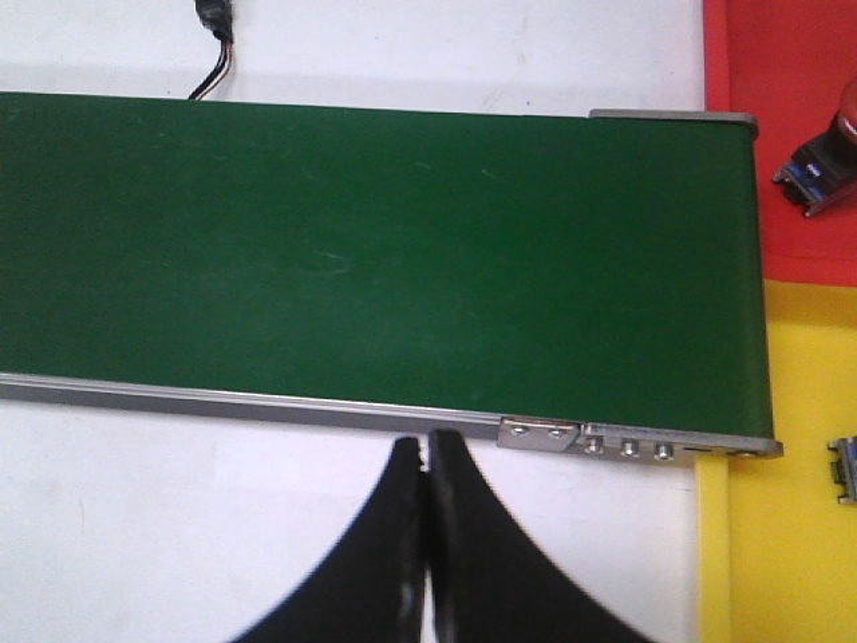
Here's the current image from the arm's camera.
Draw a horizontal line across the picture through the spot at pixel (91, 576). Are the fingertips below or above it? above
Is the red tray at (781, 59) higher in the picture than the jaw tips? yes
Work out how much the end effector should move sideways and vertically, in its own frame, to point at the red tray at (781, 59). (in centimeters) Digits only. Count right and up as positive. [+21.5, +6.9]
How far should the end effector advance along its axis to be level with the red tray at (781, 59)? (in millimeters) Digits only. 342
